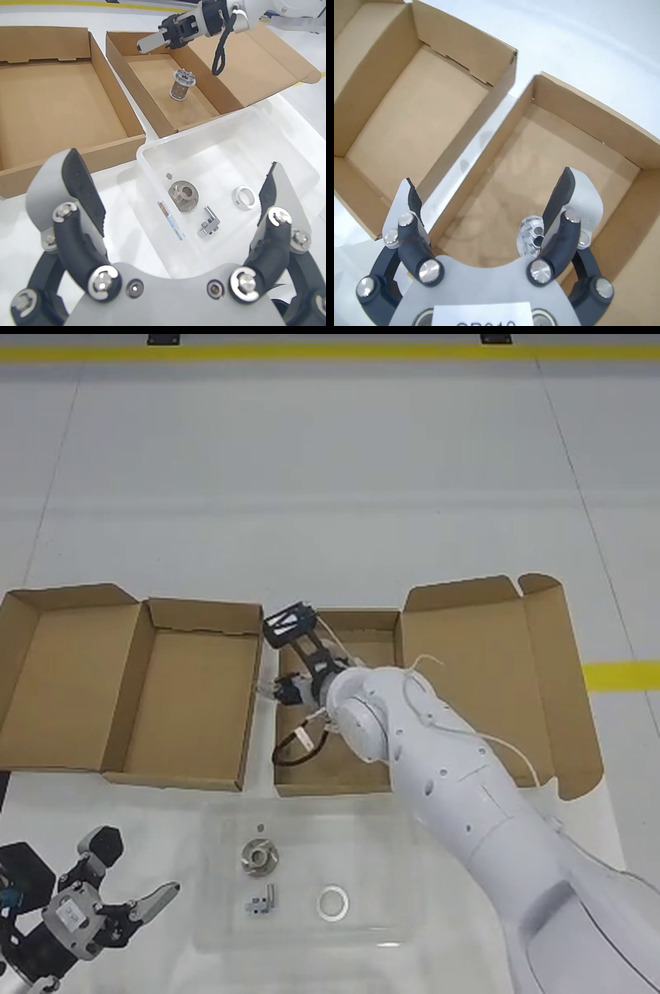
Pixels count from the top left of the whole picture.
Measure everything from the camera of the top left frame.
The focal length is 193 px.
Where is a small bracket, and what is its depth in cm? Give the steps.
Pixel: (208, 224)
Edges: (208, 234), (213, 211)
Span in pixels = sqrt((213 - 208)^2 + (234 - 211)^2) = 24 px
Actual span ≈ 4.0 cm
Depth = focal length * actual span / span in pixels = 193 * 4.0 / 24 = 32.2 cm
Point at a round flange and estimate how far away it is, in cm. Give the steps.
Pixel: (183, 194)
Edges: (176, 181), (193, 209)
Span in pixels = sqrt((193 - 176)^2 + (209 - 181)^2) = 33 px
Actual span ≈ 5.7 cm
Depth = focal length * actual span / span in pixels = 193 * 5.7 / 33 = 33.3 cm
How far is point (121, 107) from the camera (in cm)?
36.9
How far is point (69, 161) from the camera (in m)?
0.099
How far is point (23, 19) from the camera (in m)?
1.118
